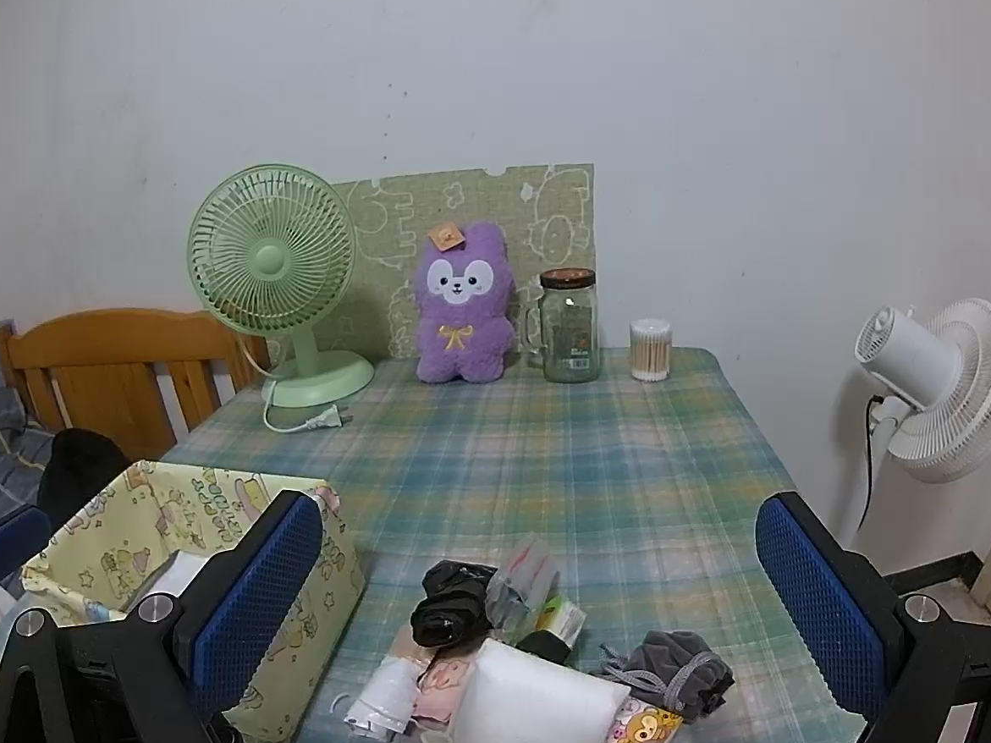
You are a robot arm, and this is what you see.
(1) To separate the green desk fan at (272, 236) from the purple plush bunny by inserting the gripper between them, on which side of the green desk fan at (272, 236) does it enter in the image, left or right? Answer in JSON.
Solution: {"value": "right"}
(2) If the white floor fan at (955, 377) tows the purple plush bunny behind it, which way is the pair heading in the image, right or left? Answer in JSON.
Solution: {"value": "right"}
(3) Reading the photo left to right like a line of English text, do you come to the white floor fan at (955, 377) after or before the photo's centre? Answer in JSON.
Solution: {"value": "after"}
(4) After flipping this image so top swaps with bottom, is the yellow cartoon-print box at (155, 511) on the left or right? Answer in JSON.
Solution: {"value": "left"}
